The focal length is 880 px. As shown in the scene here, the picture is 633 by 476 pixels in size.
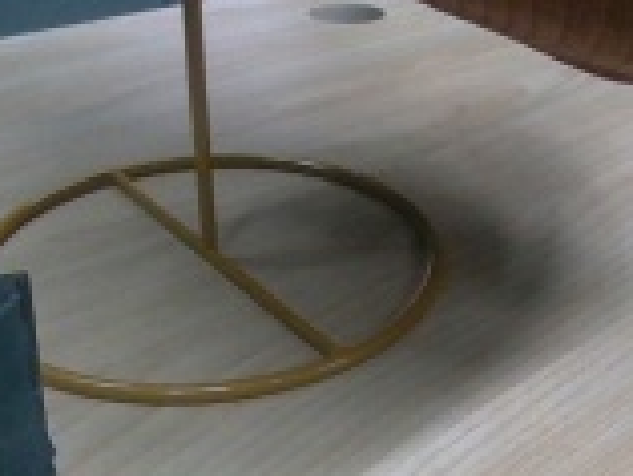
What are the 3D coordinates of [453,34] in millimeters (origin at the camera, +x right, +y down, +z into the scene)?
(86, -126, 548)

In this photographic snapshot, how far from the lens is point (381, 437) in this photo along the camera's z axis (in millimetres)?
227

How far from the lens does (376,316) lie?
0.28 meters

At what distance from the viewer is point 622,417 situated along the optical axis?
23.1cm

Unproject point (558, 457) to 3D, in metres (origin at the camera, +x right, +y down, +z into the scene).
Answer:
(0.062, 0.056, 0.218)

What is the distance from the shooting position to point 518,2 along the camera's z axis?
208mm

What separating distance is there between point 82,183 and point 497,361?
0.19m

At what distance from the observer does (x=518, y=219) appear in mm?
333

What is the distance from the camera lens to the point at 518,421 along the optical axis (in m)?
0.23

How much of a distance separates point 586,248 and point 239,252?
12.5 centimetres

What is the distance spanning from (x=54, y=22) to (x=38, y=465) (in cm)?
189.3

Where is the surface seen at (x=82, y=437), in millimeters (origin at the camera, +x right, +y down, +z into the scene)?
(-61, 53, 230)

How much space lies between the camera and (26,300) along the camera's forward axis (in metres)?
0.09

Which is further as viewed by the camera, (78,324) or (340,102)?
(340,102)

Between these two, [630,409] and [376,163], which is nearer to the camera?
[630,409]

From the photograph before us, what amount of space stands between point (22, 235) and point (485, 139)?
20.5 centimetres

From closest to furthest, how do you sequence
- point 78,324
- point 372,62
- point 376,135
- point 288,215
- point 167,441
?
point 167,441, point 78,324, point 288,215, point 376,135, point 372,62

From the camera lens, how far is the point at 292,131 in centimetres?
41.1

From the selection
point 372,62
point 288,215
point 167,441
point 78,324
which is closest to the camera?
point 167,441

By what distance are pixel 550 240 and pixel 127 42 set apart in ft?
1.04

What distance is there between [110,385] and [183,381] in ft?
0.07

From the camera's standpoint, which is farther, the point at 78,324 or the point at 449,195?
the point at 449,195

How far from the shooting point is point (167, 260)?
0.31 metres
